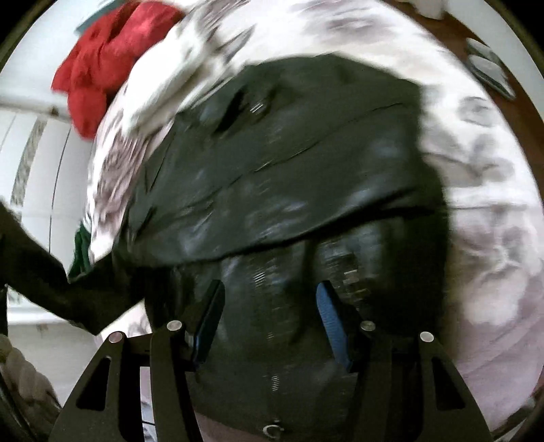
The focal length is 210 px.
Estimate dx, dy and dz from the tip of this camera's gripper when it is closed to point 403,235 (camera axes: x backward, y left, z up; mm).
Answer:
(-15, -105, 32)

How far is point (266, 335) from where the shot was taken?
0.186 m

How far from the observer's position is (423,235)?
0.449 ft

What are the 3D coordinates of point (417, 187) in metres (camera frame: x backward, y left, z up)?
(-0.136, -0.117, 0.034)

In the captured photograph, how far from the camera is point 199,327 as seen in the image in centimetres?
7.4

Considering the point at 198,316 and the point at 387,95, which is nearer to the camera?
the point at 198,316

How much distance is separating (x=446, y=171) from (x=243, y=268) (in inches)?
8.85

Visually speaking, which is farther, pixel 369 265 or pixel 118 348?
pixel 369 265

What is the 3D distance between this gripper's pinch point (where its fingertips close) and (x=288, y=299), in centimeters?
6.0

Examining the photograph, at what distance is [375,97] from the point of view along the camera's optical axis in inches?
6.10

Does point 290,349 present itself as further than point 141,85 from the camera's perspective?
No

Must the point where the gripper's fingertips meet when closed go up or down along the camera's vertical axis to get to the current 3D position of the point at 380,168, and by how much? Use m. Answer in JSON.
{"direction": "up", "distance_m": 0.085}

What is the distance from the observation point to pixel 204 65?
0.882ft

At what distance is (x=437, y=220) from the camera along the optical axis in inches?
5.30

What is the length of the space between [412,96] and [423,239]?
14.9 cm

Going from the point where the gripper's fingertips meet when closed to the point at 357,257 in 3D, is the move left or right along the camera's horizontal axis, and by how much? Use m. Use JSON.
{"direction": "right", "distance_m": 0.070}

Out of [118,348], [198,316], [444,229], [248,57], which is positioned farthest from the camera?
[248,57]

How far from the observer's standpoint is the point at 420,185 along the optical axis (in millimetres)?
136

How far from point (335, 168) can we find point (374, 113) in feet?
0.228

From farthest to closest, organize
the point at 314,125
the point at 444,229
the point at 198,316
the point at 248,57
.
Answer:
the point at 248,57 > the point at 314,125 > the point at 444,229 > the point at 198,316

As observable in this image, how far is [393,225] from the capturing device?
149 mm

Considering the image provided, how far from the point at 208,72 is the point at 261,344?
1.359 feet

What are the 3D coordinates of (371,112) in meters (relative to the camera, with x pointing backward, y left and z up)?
(-0.154, -0.091, 0.108)

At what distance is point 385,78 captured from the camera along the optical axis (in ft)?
0.515

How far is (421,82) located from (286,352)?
32.7cm

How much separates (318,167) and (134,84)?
49.6 cm

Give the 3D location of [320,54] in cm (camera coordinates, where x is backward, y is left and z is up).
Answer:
(-20.7, -6.7, 24.2)
